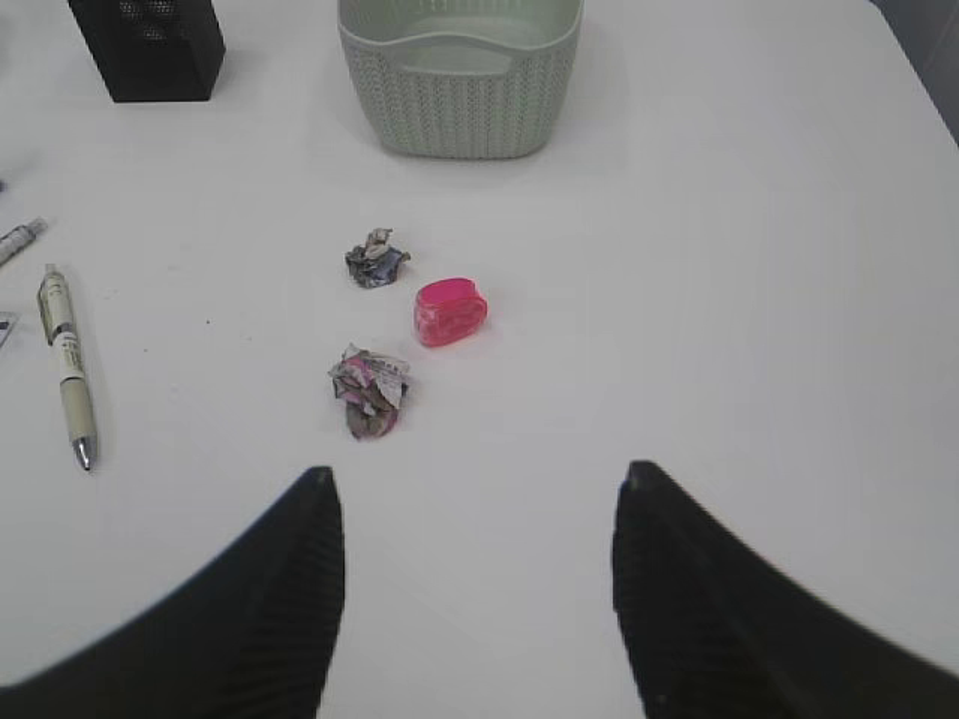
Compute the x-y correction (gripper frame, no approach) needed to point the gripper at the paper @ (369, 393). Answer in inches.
1.9 in to the left / 4.1 in down
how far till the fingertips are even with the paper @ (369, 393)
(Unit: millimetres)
222 mm
